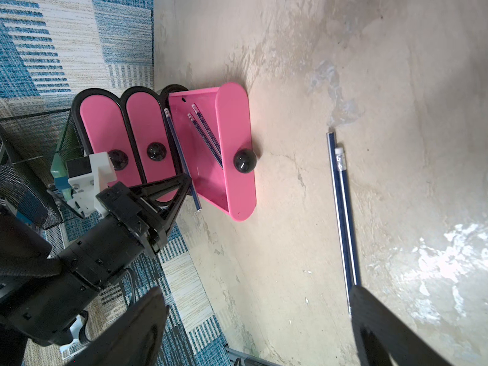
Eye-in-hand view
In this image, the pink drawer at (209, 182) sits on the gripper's left.
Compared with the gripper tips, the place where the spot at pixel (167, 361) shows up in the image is lower.
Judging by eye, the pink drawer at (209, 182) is 16.4 in from the camera.
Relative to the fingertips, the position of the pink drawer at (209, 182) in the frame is higher.
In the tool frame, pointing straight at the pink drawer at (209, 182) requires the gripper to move down.
